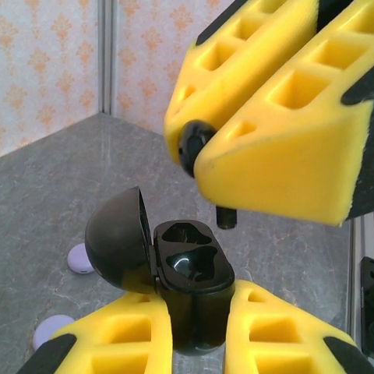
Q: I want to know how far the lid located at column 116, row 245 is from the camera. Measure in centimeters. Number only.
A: 7.3
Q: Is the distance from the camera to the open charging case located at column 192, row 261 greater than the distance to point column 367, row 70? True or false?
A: true
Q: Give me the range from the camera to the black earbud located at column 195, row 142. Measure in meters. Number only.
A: 0.074
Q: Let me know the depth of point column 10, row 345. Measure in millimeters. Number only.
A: 353
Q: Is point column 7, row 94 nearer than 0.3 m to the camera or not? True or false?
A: false
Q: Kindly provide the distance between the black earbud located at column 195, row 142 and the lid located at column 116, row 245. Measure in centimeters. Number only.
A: 3.1
